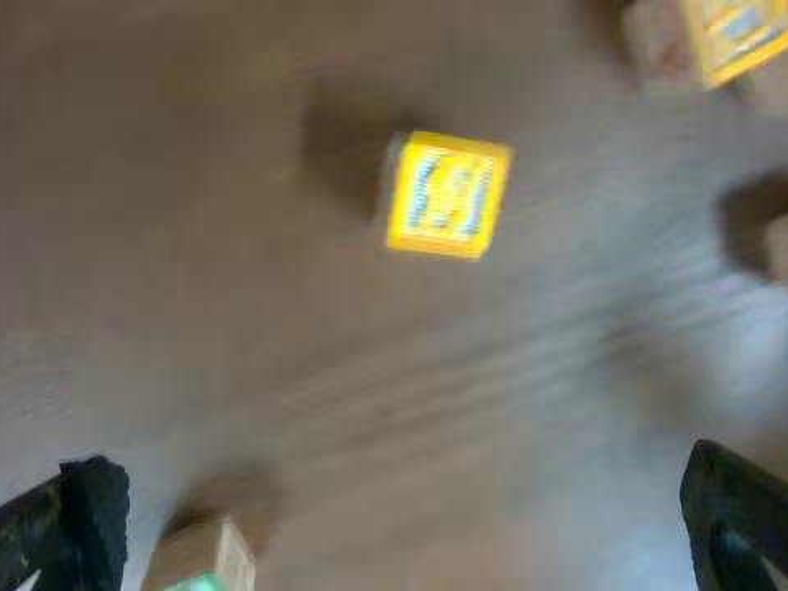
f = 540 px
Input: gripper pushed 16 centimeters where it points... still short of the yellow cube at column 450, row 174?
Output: Nope.
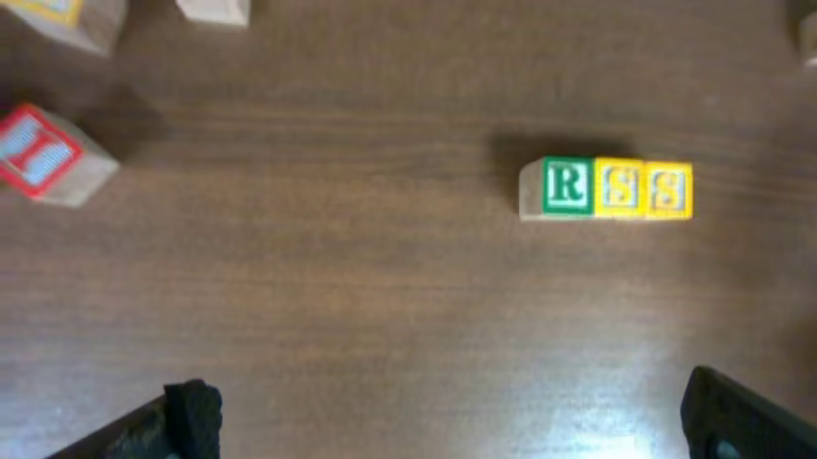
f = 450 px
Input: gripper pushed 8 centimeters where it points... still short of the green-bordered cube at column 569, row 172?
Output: Yep.
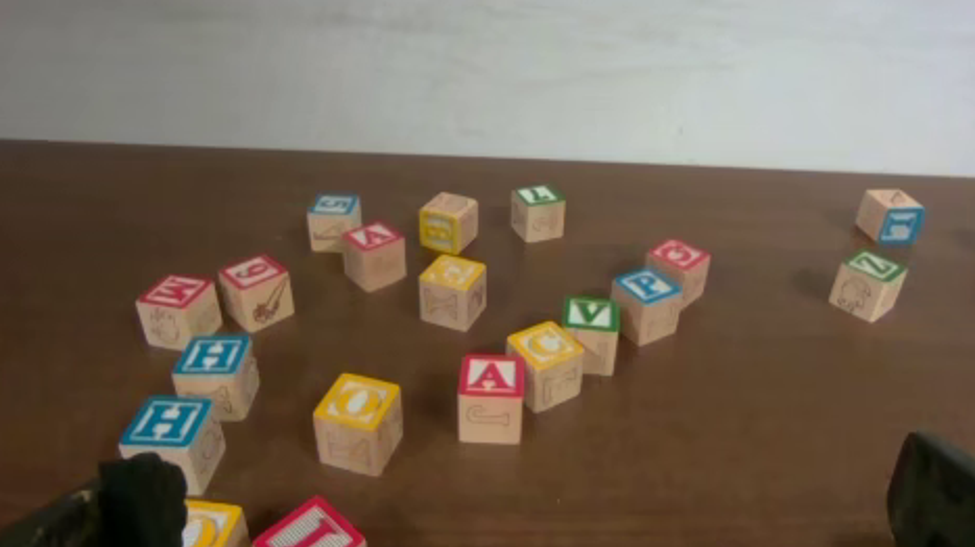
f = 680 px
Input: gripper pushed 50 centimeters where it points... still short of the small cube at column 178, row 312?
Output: Nope.
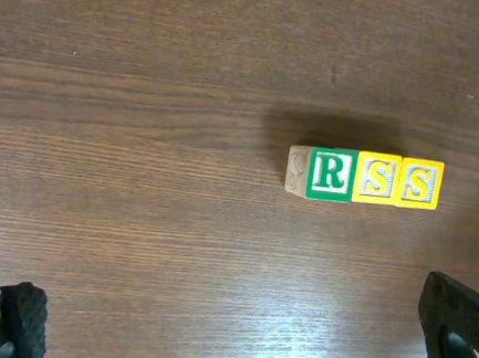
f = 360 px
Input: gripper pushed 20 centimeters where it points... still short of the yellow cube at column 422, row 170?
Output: Nope.
